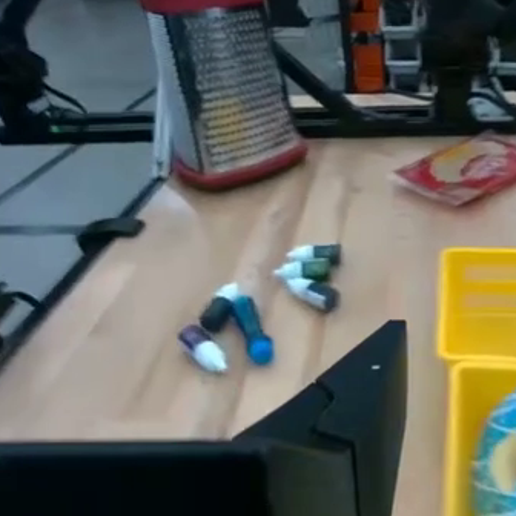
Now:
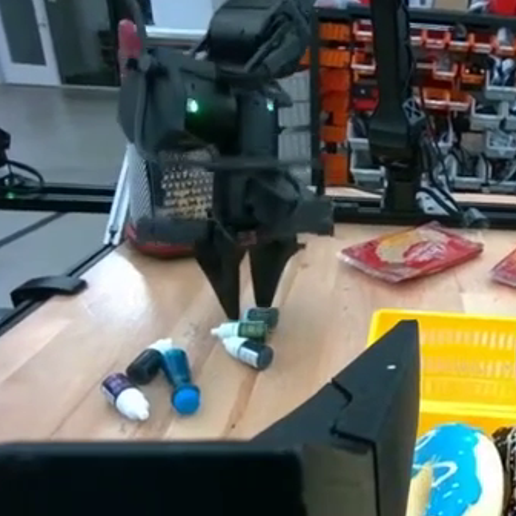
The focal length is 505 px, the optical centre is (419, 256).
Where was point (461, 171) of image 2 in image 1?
[504, 56]
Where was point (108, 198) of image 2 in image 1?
[148, 126]
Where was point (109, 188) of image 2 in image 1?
[148, 114]
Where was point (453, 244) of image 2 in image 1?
[513, 157]
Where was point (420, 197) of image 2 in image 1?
[472, 102]
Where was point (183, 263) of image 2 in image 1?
[234, 194]
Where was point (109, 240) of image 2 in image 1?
[158, 173]
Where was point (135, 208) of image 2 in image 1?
[178, 140]
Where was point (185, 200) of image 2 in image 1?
[226, 129]
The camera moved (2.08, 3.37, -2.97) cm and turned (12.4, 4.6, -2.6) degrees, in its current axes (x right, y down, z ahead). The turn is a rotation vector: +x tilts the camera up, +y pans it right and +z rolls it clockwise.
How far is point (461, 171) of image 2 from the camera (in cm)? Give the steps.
Match in image 1: (504, 56)
Lens distortion: small
With the camera's turn undone = (504, 56) rotated by (-12.4, -4.6, 2.6) degrees = (465, 178)
Parallax in y = 178 - 171 = 7 px, too small to triangulate
Depth by eye ≈ 234.4 cm
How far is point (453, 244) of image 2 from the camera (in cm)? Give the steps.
Match in image 1: (513, 157)
Lens distortion: small
With the camera's turn undone = (513, 157) rotated by (-12.4, -4.6, 2.6) degrees = (472, 271)
Parallax in y = 271 - 244 = 27 px
Pixels from centre = 271 - 256 = 15 px
Depth = (focal length * move down - pixels from centre * move ahead) / parallax = (505 * 3.37 - 15 * (-2.97)) / 27 = (1701.85 - (-44.55)) / 27 = 1746.4 / 27 = 64.7 cm
